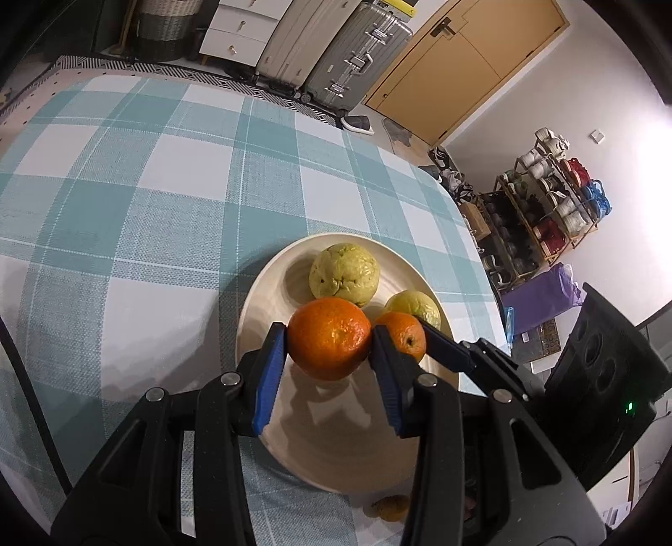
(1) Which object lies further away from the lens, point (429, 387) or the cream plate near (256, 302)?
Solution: the cream plate near (256, 302)
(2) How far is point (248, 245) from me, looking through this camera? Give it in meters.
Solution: ~0.186 m
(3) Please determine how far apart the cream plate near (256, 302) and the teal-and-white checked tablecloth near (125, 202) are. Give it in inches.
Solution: ~5.0 in
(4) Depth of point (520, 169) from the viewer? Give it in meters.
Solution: ~1.350 m
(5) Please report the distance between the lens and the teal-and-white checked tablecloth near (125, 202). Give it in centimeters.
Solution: ~14.3 cm
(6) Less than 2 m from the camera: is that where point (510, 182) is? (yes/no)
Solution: yes
